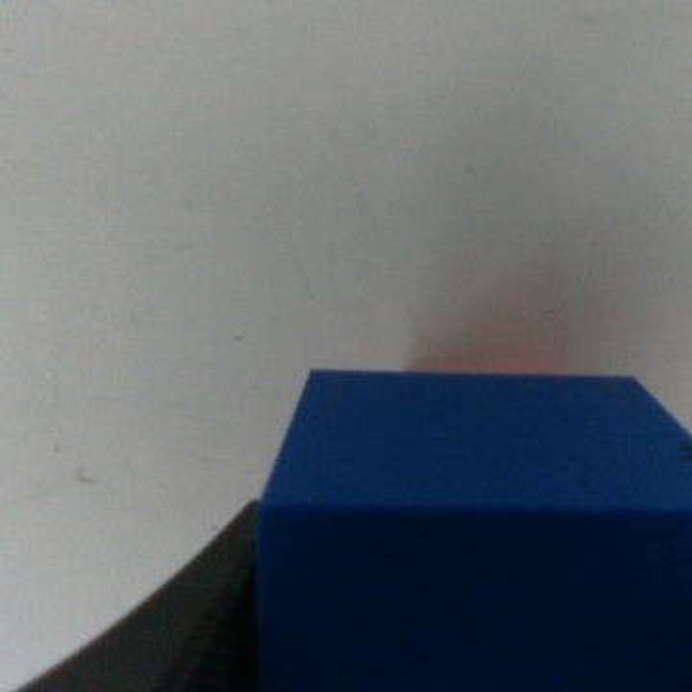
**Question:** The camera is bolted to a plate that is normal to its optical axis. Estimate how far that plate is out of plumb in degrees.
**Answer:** 84°

